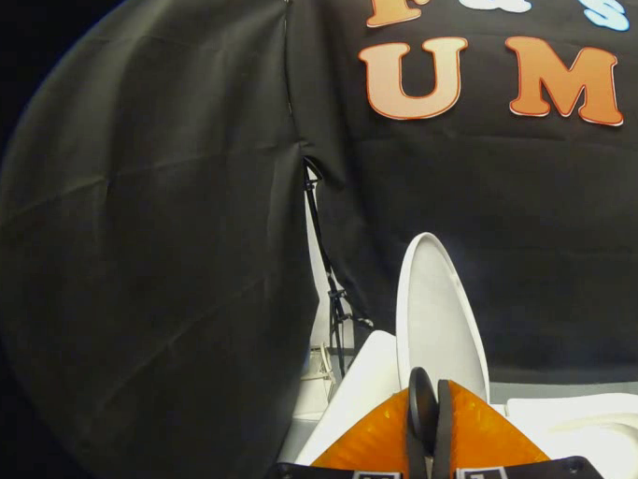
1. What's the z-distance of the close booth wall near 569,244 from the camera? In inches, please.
approx. 28.5in
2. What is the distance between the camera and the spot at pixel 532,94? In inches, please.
approx. 25.5in
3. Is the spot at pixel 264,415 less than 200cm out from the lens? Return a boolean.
true
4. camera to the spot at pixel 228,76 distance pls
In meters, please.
approx. 0.718m
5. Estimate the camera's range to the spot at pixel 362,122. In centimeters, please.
approx. 96.0cm
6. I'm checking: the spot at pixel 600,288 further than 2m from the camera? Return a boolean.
false
